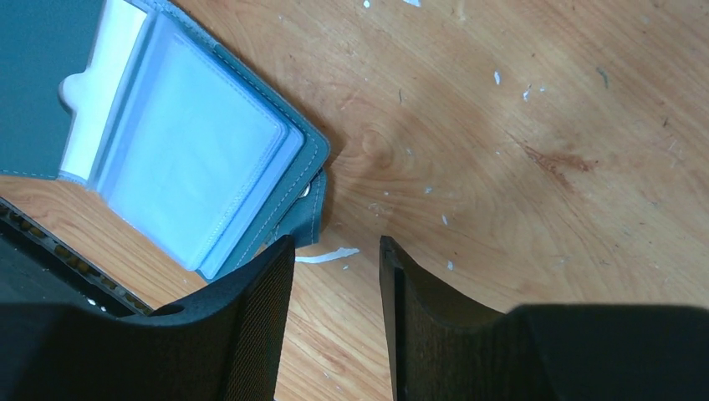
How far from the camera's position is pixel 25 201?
0.202 meters

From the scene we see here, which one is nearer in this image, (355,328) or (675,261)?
(675,261)

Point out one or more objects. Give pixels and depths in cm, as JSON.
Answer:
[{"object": "card holder", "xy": [196, 146], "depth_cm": 14.4}]

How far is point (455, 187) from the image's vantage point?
0.440 feet

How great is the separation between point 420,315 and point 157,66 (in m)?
0.131

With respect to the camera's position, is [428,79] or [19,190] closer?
[428,79]

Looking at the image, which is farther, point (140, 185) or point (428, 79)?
point (140, 185)

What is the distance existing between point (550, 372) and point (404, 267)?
75 millimetres

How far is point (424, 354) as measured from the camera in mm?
58

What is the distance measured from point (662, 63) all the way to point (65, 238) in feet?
0.928

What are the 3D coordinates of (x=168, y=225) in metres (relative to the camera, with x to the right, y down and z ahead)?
(-0.083, 0.013, 0.163)

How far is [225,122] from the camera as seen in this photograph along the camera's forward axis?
13.7 centimetres

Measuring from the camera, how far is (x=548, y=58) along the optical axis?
110 mm

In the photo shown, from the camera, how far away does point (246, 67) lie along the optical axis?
5.25 inches

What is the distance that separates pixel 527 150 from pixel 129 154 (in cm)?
16.0

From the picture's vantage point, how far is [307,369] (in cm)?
19.8

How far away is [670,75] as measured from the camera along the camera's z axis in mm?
104

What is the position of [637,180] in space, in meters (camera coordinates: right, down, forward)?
(0.094, -0.006, 0.117)
